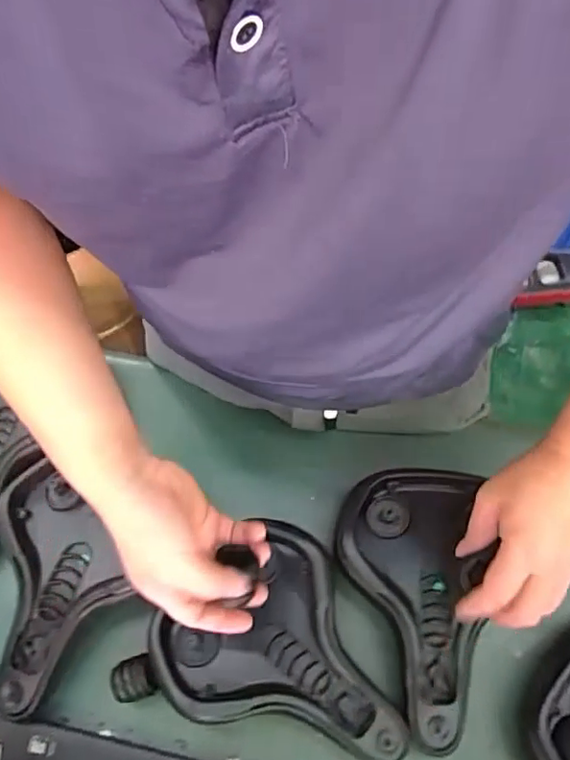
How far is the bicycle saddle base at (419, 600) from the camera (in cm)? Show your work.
Endpoints: (466, 473), (424, 752)
Real size ~ 26.4 cm
Size in pixels = sqrt((466 - 424)**2 + (752 - 473)**2) = 282 px
Focal length ~ 560 px
Distance = focal length * real size / size in pixels = 560 * 26.4 / 282 = 52.4 cm
